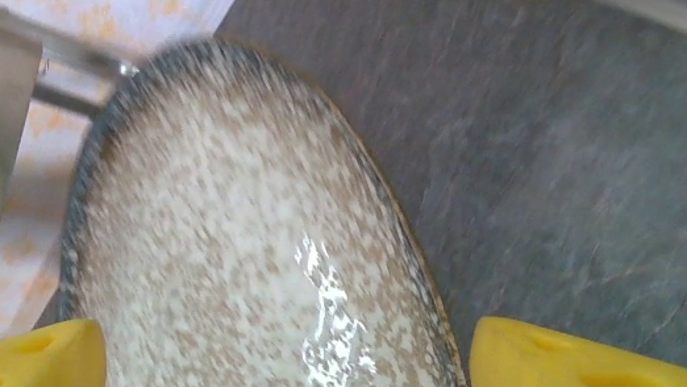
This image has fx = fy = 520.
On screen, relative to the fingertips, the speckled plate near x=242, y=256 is higher.
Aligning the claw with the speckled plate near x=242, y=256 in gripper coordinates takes 1.8 centimetres left and 5.7 centimetres down.
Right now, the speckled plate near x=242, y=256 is 11.6 centimetres from the gripper tips.
